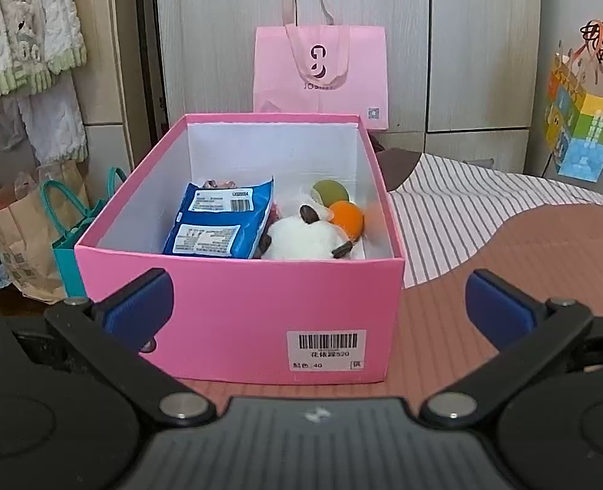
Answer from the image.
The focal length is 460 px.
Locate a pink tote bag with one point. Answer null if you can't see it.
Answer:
[319, 76]
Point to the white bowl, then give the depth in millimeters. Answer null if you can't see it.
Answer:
null
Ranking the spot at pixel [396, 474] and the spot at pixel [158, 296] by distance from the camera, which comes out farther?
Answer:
spot at pixel [158, 296]
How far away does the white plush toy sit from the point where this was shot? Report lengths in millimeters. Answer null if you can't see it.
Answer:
332
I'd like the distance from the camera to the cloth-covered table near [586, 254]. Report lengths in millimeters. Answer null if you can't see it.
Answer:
382
